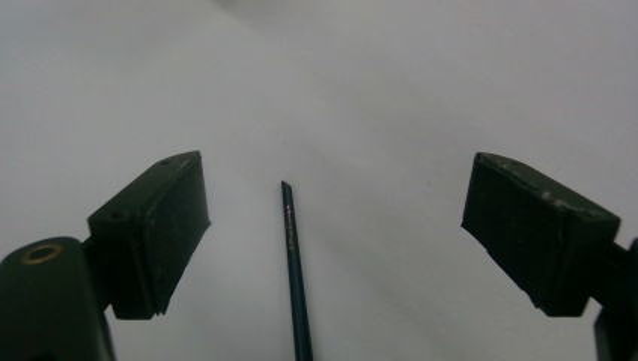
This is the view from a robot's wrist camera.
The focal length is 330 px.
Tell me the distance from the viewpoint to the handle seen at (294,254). approximately 16.7 centimetres
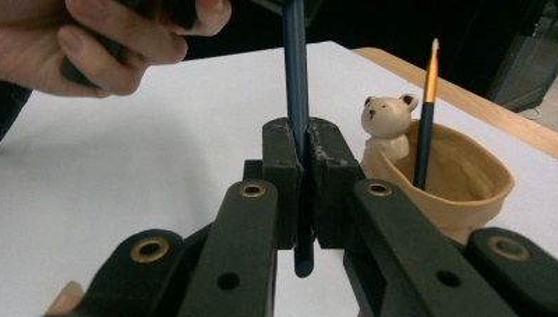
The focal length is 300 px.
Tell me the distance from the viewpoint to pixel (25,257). approximately 20.3 centimetres
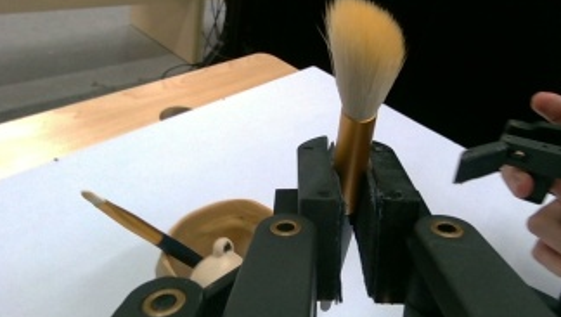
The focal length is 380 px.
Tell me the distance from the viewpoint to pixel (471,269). approximately 5.9 centimetres
